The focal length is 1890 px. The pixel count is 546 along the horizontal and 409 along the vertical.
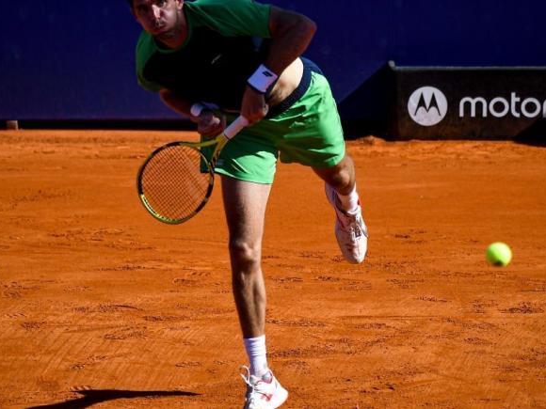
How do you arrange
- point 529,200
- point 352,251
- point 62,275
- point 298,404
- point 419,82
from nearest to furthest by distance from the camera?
point 298,404
point 352,251
point 62,275
point 529,200
point 419,82

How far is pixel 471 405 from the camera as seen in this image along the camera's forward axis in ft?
25.4

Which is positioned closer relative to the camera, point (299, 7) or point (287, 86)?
point (287, 86)

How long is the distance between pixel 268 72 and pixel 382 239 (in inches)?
265

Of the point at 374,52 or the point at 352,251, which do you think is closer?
the point at 352,251

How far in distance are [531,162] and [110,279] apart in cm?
1093

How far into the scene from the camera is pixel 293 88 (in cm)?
802

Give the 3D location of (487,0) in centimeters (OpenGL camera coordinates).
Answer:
(279, 266, -2458)

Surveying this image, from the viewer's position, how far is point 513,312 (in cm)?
1016

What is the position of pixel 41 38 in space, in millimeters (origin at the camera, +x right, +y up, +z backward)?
(-3149, 2271, -25717)

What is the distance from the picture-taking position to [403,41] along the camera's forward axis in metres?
24.9

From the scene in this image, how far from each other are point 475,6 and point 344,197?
15.2 meters

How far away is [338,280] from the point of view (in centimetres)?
1161

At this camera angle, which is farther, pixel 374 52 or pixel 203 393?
pixel 374 52

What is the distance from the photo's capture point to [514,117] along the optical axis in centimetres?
2405

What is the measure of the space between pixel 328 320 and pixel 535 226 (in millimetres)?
5131

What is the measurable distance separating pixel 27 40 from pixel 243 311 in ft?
61.0

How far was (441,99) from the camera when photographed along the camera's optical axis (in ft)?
79.0

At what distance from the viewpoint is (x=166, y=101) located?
8.37 metres

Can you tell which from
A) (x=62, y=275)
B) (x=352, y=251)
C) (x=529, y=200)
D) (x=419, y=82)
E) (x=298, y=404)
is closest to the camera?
(x=298, y=404)

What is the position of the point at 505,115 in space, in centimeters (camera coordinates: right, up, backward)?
(296, 114, -2406)

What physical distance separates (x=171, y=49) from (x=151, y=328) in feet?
8.02

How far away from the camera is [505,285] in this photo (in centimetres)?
1129
